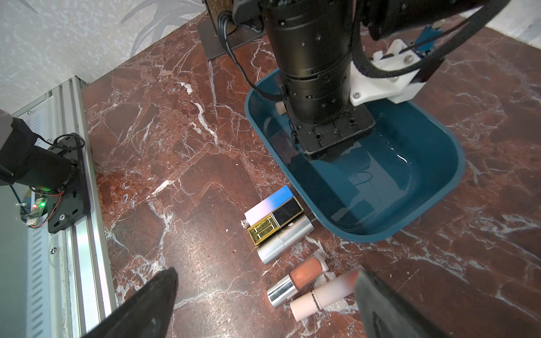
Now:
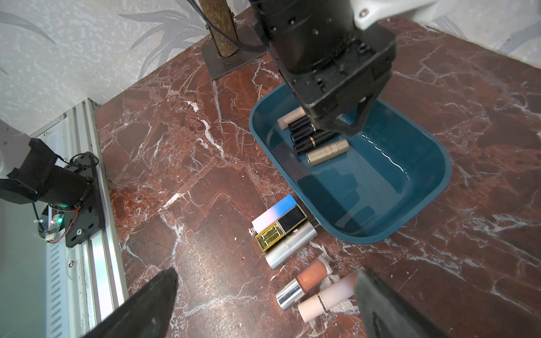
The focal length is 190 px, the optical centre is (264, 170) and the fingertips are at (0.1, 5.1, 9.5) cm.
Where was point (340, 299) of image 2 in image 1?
[335, 298]
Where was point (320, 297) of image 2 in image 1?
[314, 295]
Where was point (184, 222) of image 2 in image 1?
[173, 210]
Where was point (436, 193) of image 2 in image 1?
[447, 191]
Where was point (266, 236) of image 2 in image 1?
[259, 229]
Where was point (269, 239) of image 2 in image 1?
[262, 232]
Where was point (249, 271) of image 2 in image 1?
[240, 264]
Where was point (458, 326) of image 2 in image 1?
[459, 330]
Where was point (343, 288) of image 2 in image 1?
[339, 286]
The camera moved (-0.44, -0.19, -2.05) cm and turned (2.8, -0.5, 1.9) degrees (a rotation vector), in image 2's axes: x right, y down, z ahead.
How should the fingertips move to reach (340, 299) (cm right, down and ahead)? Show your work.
Match in image 1: (335, 298)
Lens distortion: small
Without the rotation = (335, 298) rotated by (-2.8, 0.5, -1.9) degrees = (344, 310)
Parallax in y = 310 - 299 = 11 px
Pixels from centre = 310 - 170 = 140 px
Depth = (focal length · move down - pixels from centre · move ahead) / parallax = (190 · (-0.19) - 140 · (-2.05)) / 11 = (-36.1 - (-287)) / 11 = 250.9 / 11 = 22.8 cm
Right of the camera ≈ 9.2 cm
Down from the camera ≈ 14.5 cm
Offset = (right, down, depth) - fingertips = (9.2, 14.5, 22.8) - (0.1, 5.1, 9.5) = (9.1, 9.4, 13.3) cm
Is that point where the fingertips would close? no
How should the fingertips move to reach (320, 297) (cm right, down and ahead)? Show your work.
Match in image 1: (314, 295)
Lens distortion: small, but non-square pixels can throw off triangulation
Depth by eye ≈ 22.4 cm
Right of the camera ≈ 6.7 cm
Down from the camera ≈ 14.0 cm
Offset = (right, down, depth) - fingertips = (6.7, 14.0, 22.4) - (0.1, 5.1, 9.5) = (6.6, 8.9, 12.9) cm
Is that point where the fingertips would close? no
